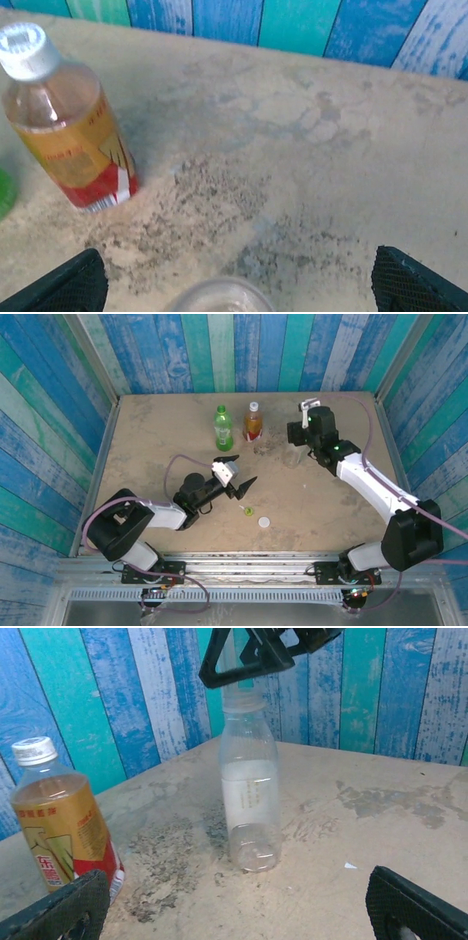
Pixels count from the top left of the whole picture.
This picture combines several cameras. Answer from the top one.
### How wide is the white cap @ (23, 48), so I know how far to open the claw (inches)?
1.2 inches.

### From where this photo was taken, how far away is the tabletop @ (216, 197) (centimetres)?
34.4 centimetres.

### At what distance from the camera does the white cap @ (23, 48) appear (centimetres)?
18.8 centimetres.

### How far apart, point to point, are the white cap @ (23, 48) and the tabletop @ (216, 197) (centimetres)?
21.3 centimetres.

